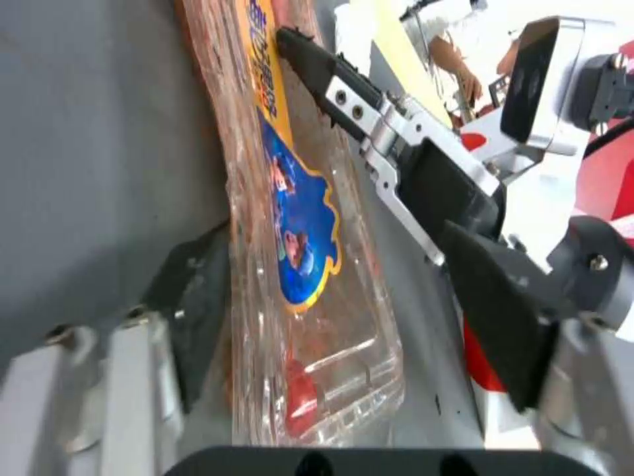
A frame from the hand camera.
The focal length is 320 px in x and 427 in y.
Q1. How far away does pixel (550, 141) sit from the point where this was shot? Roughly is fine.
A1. about 6in

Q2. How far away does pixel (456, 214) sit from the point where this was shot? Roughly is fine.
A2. about 6in

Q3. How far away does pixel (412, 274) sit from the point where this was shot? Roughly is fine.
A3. about 13in

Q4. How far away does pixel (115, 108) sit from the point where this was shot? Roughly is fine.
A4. about 5in

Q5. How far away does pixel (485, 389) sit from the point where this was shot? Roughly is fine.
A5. about 13in

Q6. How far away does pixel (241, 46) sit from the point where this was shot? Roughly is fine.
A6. about 6in

